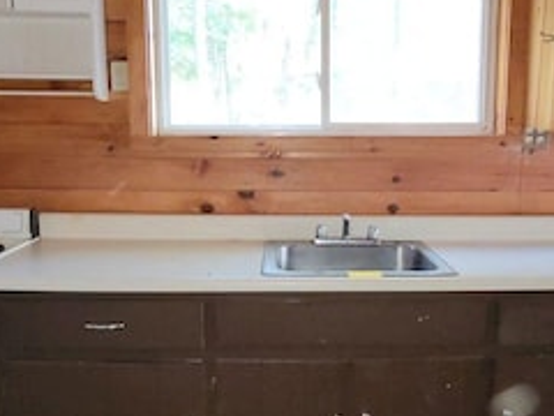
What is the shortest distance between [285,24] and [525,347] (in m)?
1.46

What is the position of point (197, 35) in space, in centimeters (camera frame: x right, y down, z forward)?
(-30, -66, 252)

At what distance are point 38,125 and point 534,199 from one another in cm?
194

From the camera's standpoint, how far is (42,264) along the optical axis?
211 centimetres

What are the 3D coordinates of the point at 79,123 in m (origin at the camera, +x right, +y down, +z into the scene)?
(-0.74, -0.32, 2.51)

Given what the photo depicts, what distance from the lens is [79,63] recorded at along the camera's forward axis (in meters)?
2.41

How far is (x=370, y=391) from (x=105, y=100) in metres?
1.42

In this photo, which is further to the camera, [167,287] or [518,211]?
[518,211]

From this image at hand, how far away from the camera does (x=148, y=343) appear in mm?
1977

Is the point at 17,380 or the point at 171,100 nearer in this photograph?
the point at 17,380

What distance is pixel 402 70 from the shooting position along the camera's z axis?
8.26ft

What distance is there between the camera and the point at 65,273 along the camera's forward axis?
6.56 ft

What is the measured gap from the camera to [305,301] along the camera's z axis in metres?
1.94

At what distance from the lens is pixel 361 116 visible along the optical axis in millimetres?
2524

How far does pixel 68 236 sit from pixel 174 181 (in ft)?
1.49

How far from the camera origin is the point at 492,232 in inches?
97.4

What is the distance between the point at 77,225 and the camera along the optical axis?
2512 millimetres

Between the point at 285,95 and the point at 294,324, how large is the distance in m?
0.98

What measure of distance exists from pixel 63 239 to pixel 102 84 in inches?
24.1

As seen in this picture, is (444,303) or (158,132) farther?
(158,132)

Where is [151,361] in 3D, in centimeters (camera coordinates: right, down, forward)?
(-38, 47, 198)
